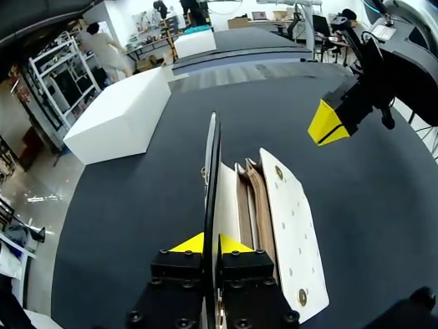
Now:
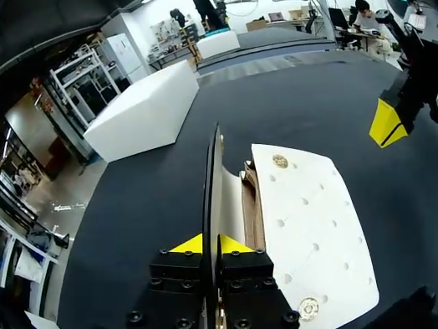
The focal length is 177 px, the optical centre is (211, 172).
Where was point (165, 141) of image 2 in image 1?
[137, 150]
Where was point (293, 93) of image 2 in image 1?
[257, 109]
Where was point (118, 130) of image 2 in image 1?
[96, 137]
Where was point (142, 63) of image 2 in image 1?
[120, 52]
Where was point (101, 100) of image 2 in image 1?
[76, 90]
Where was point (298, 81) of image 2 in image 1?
[264, 96]
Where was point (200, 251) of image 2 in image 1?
on the gripper
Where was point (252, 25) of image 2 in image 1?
[234, 22]
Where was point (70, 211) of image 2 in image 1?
[43, 203]
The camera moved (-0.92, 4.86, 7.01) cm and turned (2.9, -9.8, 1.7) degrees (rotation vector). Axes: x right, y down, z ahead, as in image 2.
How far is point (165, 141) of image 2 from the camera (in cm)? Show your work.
In image 1: (137, 150)
Lens distortion: too large to triangulate
Depth by eye ~ 47.1 cm
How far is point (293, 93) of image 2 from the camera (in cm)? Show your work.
In image 1: (257, 109)
Lens distortion: too large to triangulate
Depth by eye ~ 44.2 cm
